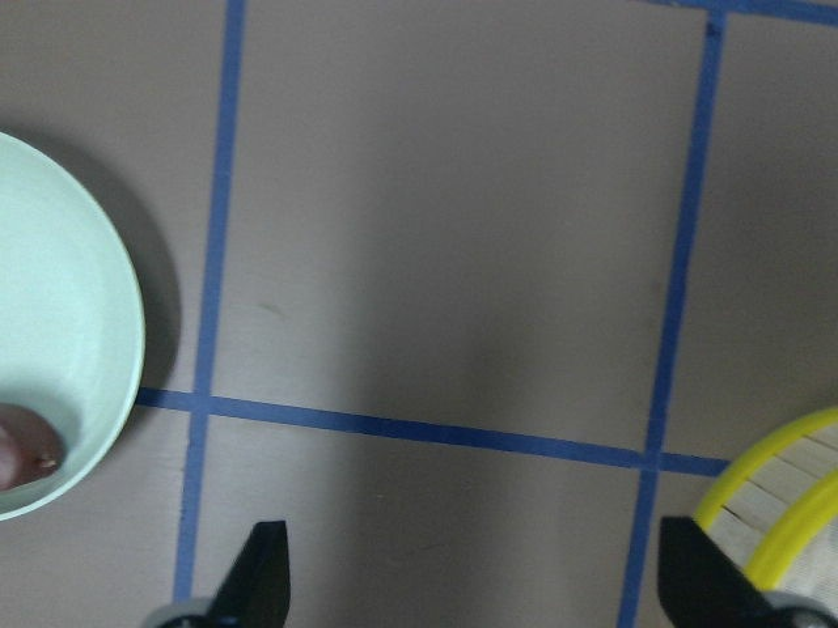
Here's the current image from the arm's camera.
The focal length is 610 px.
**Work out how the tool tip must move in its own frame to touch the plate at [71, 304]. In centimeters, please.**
19.7 cm left; 4.7 cm up; 16.3 cm forward

